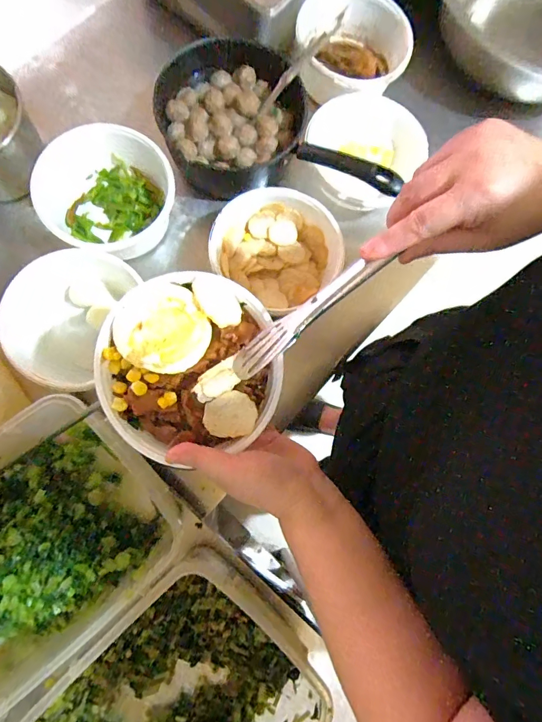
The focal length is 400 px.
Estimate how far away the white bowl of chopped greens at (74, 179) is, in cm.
54.3
